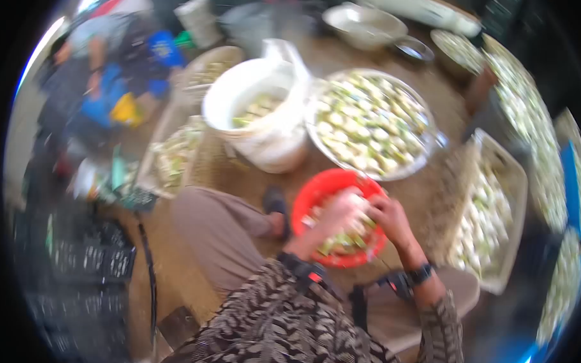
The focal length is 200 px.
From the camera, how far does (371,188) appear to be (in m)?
0.55

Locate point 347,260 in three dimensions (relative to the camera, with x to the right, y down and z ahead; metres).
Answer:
(0.157, 0.217, 0.491)

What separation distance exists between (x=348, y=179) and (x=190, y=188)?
44.0 centimetres

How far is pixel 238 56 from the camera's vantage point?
43.00 inches

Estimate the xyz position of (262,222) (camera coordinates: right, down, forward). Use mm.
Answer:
(-89, 127, 599)

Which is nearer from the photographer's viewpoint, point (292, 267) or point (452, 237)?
point (292, 267)

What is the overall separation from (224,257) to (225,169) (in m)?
0.55

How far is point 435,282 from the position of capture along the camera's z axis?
0.843 ft

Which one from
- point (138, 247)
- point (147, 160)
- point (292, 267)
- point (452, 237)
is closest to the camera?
point (292, 267)

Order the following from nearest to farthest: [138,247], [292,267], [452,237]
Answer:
[292,267] → [452,237] → [138,247]

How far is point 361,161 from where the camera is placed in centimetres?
65.0

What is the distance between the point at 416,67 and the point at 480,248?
1342 mm

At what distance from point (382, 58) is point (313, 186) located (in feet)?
4.22

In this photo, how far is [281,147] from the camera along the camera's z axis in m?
0.66

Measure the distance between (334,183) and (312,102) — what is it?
1.189 feet

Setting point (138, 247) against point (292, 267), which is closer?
point (292, 267)

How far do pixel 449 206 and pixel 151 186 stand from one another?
1282 millimetres

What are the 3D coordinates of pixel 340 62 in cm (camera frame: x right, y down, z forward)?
(33.7, -84.1, 115.2)

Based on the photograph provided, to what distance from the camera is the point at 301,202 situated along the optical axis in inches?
23.69

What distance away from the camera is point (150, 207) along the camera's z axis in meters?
0.99

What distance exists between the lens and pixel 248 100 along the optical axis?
657 mm

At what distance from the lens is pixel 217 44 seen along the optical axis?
1076mm
